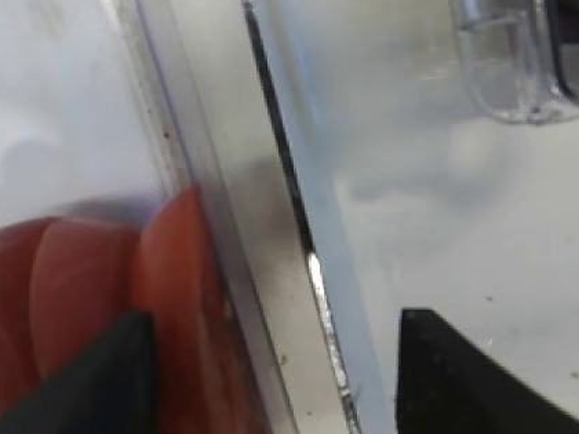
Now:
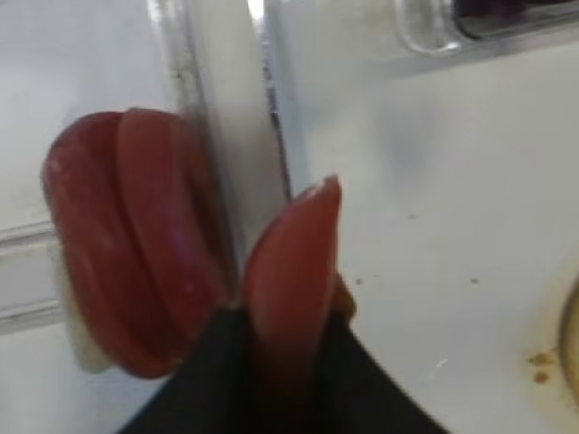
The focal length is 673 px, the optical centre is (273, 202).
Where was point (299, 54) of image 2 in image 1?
[323, 95]
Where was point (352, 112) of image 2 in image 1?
[397, 166]
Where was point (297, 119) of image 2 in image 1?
[324, 179]
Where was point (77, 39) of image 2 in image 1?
[30, 92]
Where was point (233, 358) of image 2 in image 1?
on the gripper
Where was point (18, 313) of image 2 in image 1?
out of view
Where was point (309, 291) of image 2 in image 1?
moved
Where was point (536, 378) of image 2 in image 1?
out of view
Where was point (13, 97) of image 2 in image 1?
out of view
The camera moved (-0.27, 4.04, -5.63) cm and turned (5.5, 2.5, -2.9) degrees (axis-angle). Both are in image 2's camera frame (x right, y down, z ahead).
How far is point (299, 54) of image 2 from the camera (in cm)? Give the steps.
In image 1: (323, 95)
Lens distortion: small
Corrected for the turn = (323, 95) rotated by (-5.5, -2.5, 2.9) degrees = (297, 162)
Shift in y = 162 - 54 = 108 px
Pixels from centre = 162 - 202 = -40 px
Depth = (focal length · move down - pixels from centre · move ahead) / shift = (673 · 4.04 - (-40) · (-5.63)) / 108 = (2718.92 - 225.2) / 108 = 2493.72 / 108 = 23.1 cm
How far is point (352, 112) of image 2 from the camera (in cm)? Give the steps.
In image 1: (397, 166)
Lens distortion: small
Corrected for the turn = (397, 166) rotated by (-5.5, -2.5, 2.9) degrees = (367, 236)
Shift in y = 236 - 112 = 124 px
Pixels from centre = 236 - 202 = 34 px
Depth = (focal length · move down - pixels from centre · move ahead) / shift = (673 · 4.04 - 34 · (-5.63)) / 124 = (2718.92 - (-191.42)) / 124 = 2910.34 / 124 = 23.5 cm
